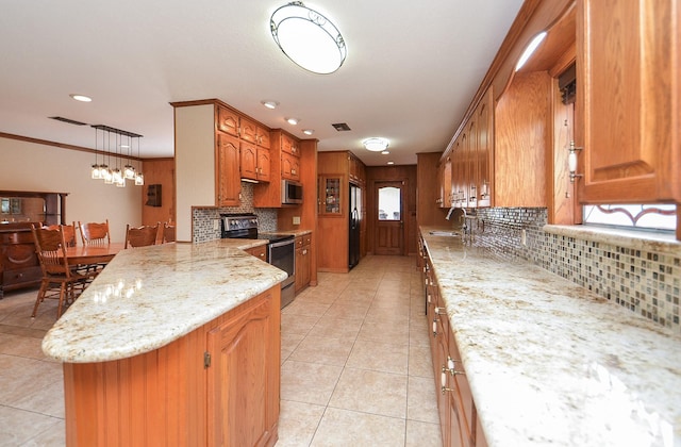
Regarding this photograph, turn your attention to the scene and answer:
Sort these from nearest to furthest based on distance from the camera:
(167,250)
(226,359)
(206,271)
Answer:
(226,359) → (206,271) → (167,250)

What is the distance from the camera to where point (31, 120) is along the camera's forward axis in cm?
401

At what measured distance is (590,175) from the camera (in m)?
0.86

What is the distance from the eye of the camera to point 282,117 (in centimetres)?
378

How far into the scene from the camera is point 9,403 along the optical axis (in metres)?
1.97

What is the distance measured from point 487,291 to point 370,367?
1.43m

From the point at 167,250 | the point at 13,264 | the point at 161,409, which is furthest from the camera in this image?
the point at 13,264

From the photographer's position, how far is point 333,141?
505 cm

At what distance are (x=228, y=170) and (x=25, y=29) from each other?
1.76m

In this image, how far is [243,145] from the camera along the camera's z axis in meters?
3.67

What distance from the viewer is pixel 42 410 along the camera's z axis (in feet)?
6.28

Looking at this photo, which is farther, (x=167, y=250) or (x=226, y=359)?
(x=167, y=250)

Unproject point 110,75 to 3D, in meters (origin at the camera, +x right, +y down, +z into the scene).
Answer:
(-1.90, -1.23, 2.57)

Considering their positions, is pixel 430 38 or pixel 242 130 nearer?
pixel 430 38

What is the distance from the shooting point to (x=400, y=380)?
226 cm

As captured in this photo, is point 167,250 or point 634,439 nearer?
point 634,439

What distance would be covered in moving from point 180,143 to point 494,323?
3.38 metres

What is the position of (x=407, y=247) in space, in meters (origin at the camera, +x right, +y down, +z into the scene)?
(1.70, 0.61, 7.97)

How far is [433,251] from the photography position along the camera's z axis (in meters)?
2.67

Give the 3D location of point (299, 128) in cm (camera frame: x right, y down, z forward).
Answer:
(-56, -130, 427)

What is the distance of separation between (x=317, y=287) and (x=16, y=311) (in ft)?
12.1

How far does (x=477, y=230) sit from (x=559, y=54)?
258 cm

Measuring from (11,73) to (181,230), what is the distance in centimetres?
182
